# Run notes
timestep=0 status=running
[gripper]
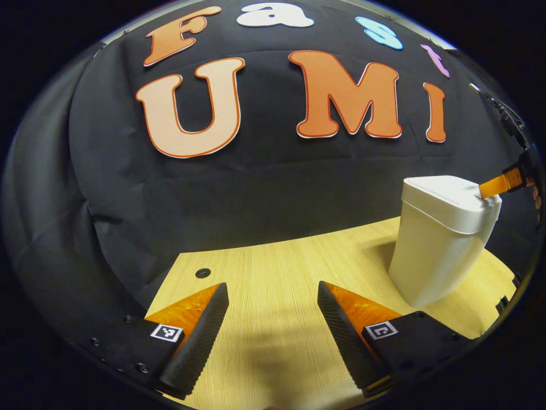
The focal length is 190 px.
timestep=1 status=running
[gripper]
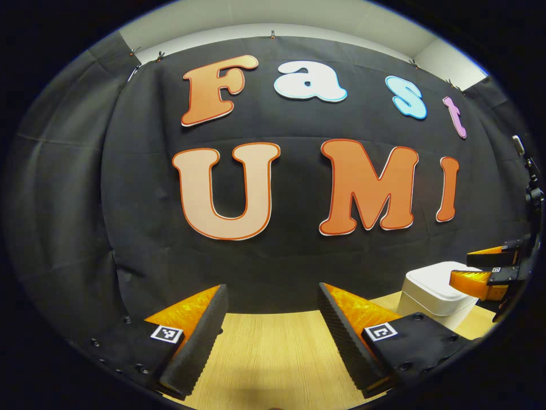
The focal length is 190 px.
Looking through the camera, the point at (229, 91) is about 49.5 cm away.
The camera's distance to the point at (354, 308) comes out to 8.8 cm.
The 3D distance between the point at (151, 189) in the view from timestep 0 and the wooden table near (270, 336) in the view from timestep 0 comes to 56.6 cm.
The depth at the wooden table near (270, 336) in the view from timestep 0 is 29.7 cm.
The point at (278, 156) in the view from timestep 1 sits 50.1 cm from the camera.
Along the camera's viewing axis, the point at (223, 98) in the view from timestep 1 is 49.8 cm out.
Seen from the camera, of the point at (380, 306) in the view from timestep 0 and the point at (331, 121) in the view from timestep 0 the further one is the point at (331, 121) in the view from timestep 0.
